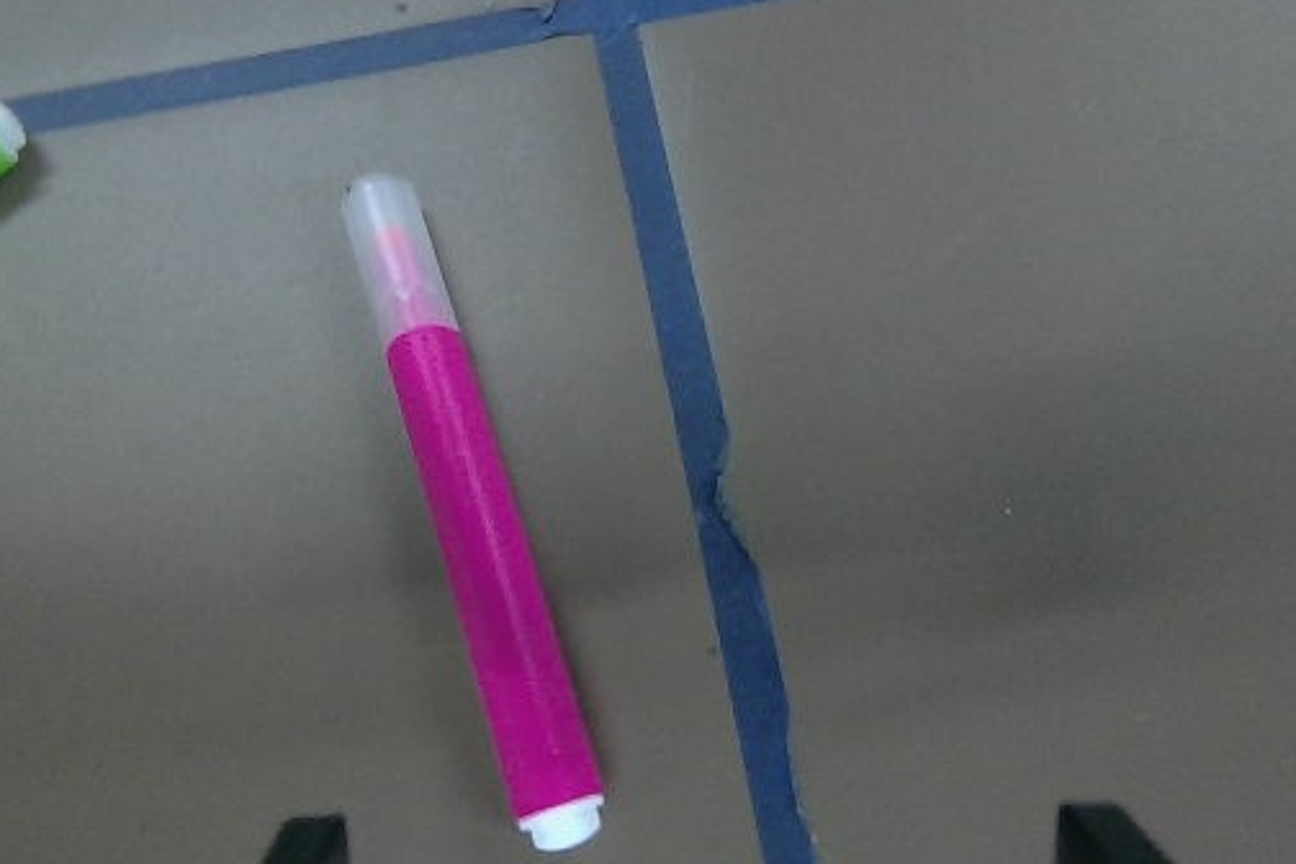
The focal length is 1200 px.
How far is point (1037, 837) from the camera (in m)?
0.198
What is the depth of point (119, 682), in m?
0.217
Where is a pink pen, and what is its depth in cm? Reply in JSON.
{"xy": [479, 543], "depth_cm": 21.0}
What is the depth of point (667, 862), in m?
0.200
